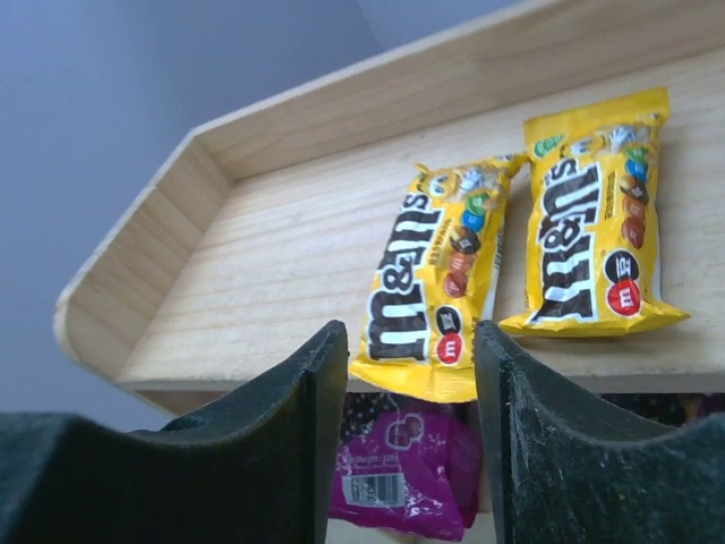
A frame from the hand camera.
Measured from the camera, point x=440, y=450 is 34.3 cm away.
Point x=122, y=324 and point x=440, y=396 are 24.1 cm apart.
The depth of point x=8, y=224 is 55.4 cm.
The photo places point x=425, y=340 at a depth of 18.9 cm.
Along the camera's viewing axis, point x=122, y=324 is 33.5 cm out.
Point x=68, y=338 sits 31.0 cm from the camera.
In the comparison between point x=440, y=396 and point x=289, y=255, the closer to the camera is point x=440, y=396.
